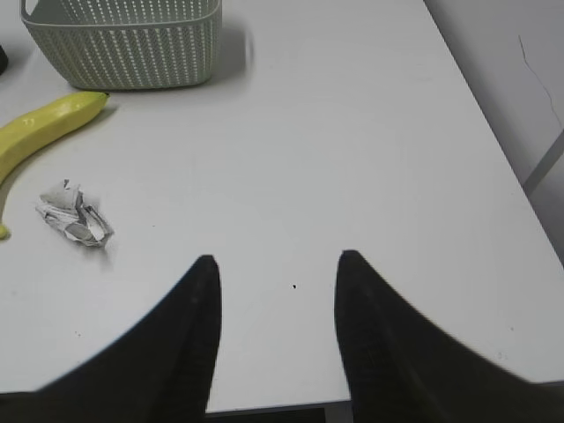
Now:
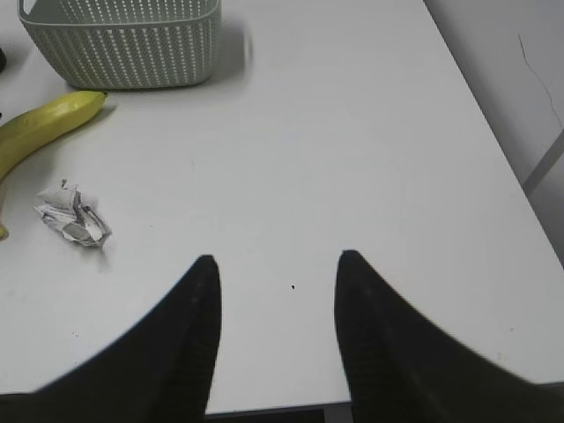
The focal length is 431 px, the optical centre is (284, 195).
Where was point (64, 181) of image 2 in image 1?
[67, 181]
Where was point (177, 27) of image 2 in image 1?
[179, 28]
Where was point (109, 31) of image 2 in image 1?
[111, 32]
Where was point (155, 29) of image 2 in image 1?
[157, 30]
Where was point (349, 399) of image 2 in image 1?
[349, 398]
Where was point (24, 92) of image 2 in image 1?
[26, 93]
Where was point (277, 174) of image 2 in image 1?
[278, 174]
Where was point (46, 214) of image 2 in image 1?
[48, 214]
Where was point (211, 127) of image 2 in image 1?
[212, 127]
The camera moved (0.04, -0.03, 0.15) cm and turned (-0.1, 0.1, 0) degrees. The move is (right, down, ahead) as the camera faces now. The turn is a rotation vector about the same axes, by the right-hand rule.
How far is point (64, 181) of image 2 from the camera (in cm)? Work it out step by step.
Match in image 1: (67, 181)
Lens distortion: small
Corrected for the turn = (67, 181) rotated by (0.1, -0.1, 0) degrees = (66, 180)
Shift in x = 66 - 64 = 2 px, too small to triangulate
Depth by eye: about 41.9 cm
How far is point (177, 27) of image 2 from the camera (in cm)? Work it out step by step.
Match in image 1: (179, 28)
Lens distortion: small
Corrected for the turn = (179, 28) rotated by (0.1, -0.1, 0) degrees = (178, 27)
Shift in x = 178 - 177 = 1 px, too small to triangulate
Depth by eye: about 43.9 cm
